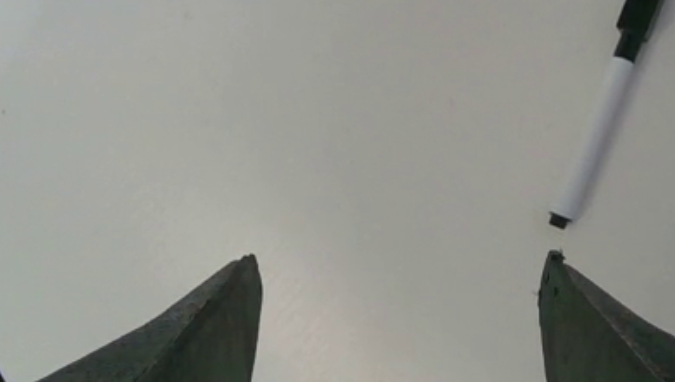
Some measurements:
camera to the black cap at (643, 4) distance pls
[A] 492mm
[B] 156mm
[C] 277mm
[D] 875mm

C

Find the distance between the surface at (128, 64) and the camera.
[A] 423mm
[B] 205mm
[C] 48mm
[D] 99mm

A

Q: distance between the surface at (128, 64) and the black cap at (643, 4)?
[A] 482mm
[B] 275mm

B

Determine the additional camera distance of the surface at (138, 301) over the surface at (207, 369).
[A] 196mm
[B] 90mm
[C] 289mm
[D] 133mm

C

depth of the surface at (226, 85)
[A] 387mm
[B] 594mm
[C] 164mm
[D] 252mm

A

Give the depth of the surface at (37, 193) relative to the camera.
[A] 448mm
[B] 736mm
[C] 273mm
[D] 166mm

A

